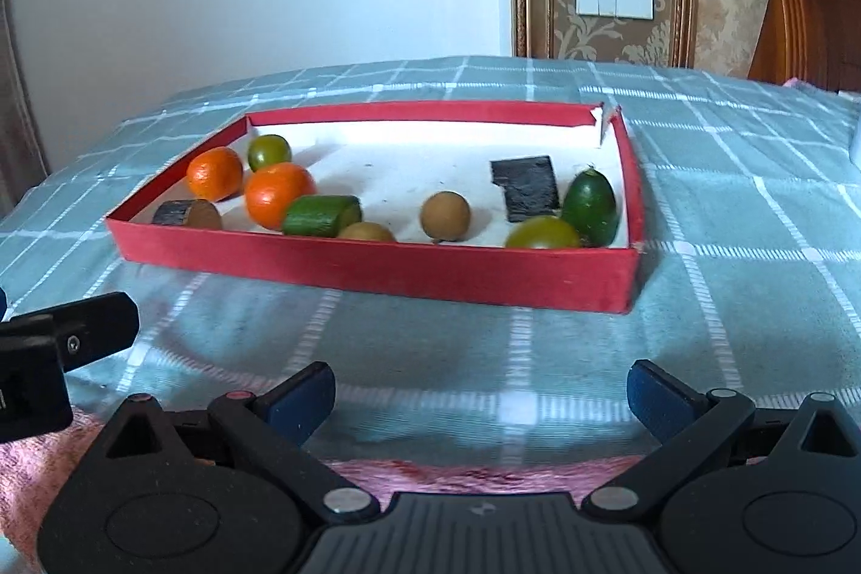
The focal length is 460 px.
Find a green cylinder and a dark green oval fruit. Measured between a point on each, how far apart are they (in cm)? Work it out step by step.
Green cylinder: at (319, 214), depth ≈ 21.5 cm
Dark green oval fruit: at (589, 208), depth ≈ 21.8 cm
Offset across the image ≈ 13.3 cm
Depth offset = 21.8 - 21.5 = 0.3 cm
Distance = √(offset across the image² + depth offset²) = √(13.3² + 0.3²) = 13.3 cm
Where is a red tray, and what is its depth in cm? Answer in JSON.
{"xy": [375, 273], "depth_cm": 19.9}
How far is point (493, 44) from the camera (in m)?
0.90
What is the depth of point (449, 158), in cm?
32.7
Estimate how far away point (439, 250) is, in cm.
18.3
